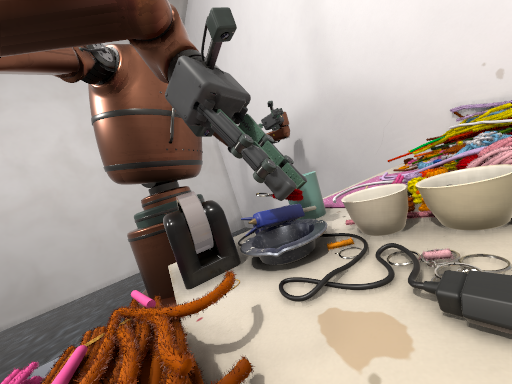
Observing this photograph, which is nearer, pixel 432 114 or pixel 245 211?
pixel 432 114

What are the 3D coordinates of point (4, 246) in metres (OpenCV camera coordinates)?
(-2.053, 0.445, 1.693)

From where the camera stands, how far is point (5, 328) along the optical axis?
1.651m

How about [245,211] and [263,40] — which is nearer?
[263,40]

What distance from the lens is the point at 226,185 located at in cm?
256.3

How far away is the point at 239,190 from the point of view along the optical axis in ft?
7.956

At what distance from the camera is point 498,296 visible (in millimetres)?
96

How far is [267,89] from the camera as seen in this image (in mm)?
1436

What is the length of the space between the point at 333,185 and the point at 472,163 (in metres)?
0.952

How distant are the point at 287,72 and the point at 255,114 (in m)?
0.476

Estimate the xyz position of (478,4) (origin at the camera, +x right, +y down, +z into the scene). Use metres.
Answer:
(0.603, -0.508, 0.562)

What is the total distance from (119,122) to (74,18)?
52.4 cm

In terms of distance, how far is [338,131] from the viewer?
1.053 metres

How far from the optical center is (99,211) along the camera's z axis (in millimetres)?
1987

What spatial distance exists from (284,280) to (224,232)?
11.0 cm

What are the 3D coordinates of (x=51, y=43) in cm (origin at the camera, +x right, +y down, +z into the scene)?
(-25.7, -18.7, 26.1)

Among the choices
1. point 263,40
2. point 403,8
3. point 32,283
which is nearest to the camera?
point 403,8

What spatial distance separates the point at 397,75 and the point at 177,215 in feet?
3.031

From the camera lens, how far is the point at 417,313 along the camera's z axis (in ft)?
0.396

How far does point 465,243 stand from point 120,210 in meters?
2.429

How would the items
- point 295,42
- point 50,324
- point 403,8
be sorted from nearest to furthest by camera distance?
point 403,8
point 295,42
point 50,324

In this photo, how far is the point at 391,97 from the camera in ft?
2.643

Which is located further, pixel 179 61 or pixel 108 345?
pixel 179 61
